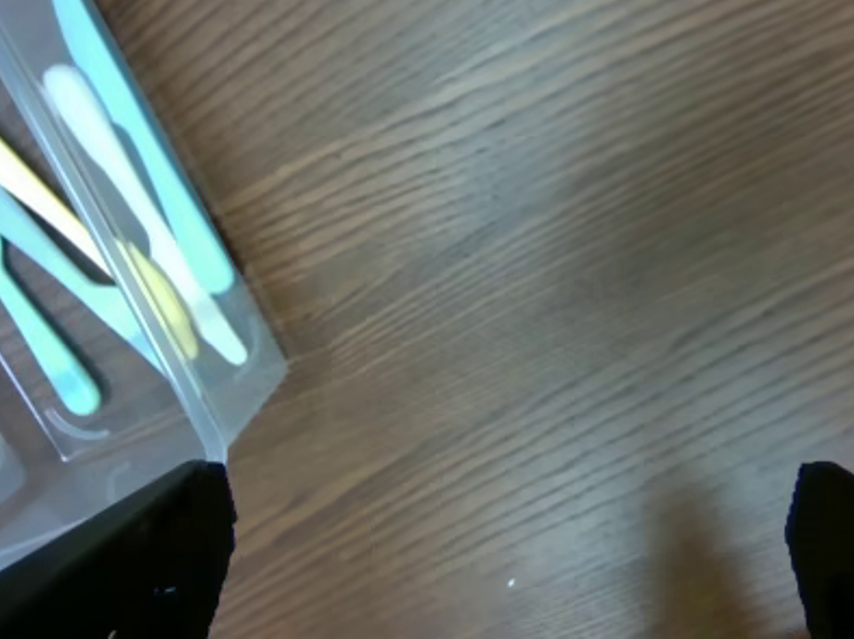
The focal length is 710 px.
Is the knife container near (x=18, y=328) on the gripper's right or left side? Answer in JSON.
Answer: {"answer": "left"}
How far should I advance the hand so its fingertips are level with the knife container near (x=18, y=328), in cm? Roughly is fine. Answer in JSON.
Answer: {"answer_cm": 26}
